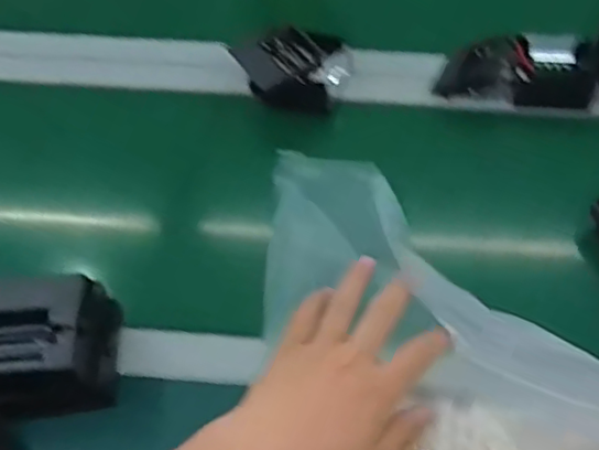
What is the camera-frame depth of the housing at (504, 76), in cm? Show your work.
Edge pixels: (437, 77), (596, 84)
True span across the line of sight ≈ 17.4 cm
Span in the image = √((596 - 437)² + (84 - 77)²) = 159 px
Focal length ≈ 670 px
Depth = focal length × true span / span in the image = 670 × 17.4 / 159 = 73.3 cm
